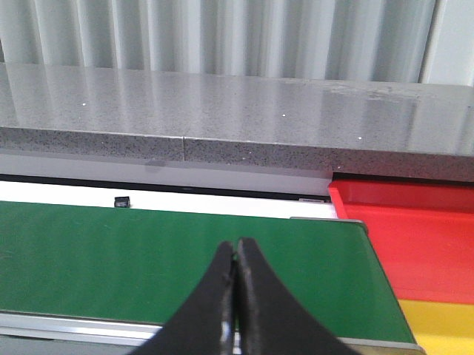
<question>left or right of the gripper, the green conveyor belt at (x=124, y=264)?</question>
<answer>left</answer>
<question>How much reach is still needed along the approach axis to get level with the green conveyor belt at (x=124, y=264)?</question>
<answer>0.163 m</answer>
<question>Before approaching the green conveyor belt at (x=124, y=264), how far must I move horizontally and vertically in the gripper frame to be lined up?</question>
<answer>0.097 m to the left, then 0.113 m down</answer>
